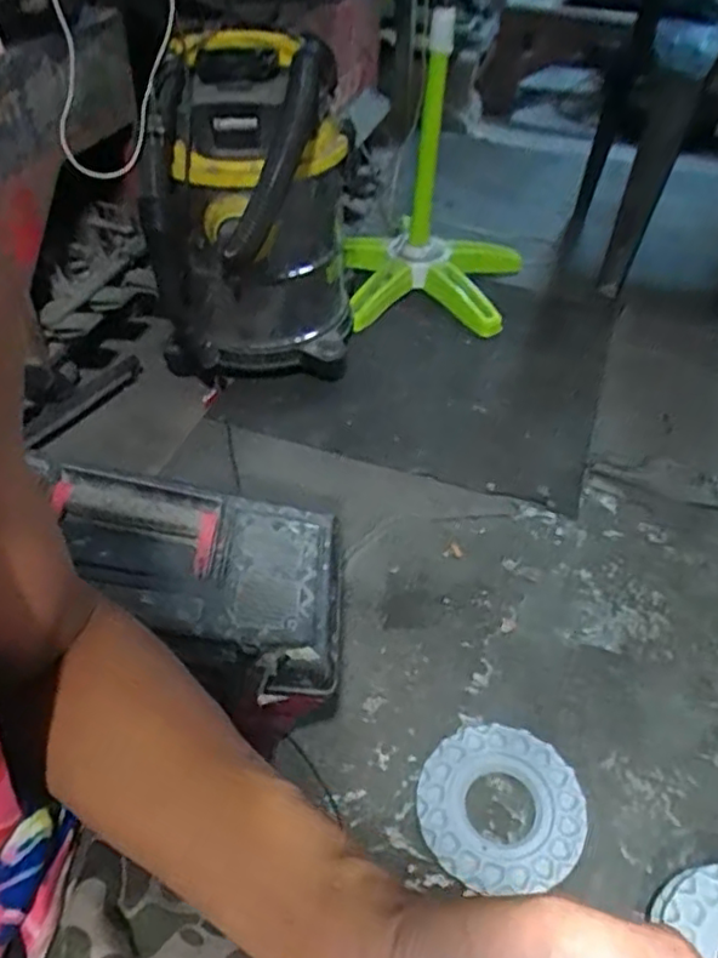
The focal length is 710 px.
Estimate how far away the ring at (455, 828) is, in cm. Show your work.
Opposite edges: (494, 722), (494, 896)
Real span ≈ 17.9 cm
Apparent span = 896 − 722 = 174 px
Distance from the camera = focal length × real span / apparent span = 710 × 17.9 / 174 = 73.0 cm
